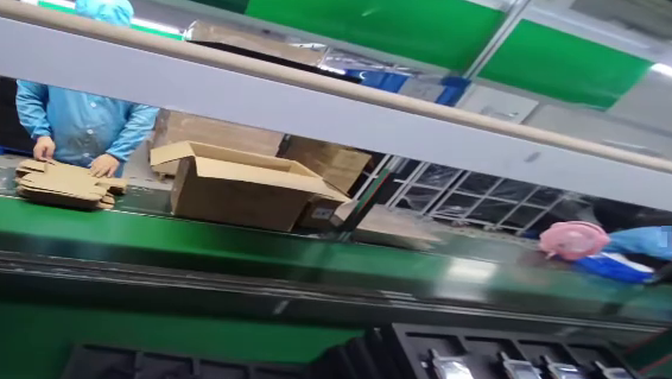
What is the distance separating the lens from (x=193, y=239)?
1454 millimetres

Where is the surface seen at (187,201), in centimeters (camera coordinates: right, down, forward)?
(-52.4, 4.4, 134.7)

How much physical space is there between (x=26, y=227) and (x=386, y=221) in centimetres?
151.4

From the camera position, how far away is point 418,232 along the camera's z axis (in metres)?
1.942

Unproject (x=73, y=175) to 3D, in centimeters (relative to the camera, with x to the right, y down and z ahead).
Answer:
(-97.4, -10.3, 125.6)

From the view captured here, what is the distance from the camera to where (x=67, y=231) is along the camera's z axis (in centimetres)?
119.9

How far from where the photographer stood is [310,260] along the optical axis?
1767 mm

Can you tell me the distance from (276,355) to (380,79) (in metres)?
0.919

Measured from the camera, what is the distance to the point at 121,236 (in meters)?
1.313

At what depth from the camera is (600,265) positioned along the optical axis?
307.2 centimetres

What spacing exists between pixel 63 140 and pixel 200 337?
1.285m

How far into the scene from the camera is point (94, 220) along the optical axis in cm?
121.5

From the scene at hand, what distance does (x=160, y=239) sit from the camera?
139.1 centimetres

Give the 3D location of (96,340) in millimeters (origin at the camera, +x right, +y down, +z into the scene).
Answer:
(-449, 392, 603)

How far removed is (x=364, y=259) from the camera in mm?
1991
